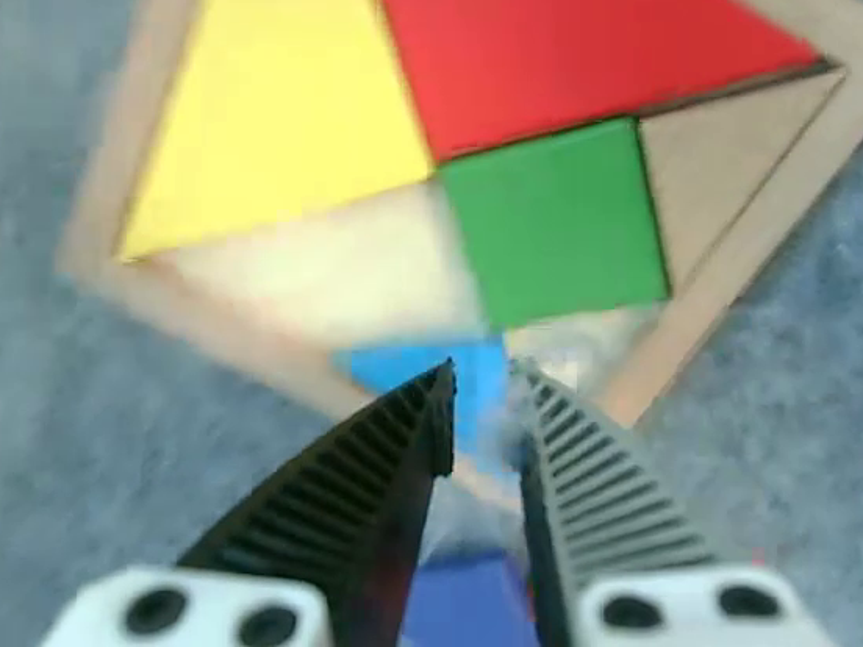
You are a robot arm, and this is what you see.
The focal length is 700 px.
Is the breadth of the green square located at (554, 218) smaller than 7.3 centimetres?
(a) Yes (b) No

a

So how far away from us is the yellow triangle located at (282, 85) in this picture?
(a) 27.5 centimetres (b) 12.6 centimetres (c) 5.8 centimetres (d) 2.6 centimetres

b

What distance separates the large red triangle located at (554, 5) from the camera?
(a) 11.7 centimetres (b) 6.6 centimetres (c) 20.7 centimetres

a

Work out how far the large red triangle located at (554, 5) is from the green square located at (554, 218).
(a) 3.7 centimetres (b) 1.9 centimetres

a

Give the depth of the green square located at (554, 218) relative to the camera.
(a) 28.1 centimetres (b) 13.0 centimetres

b

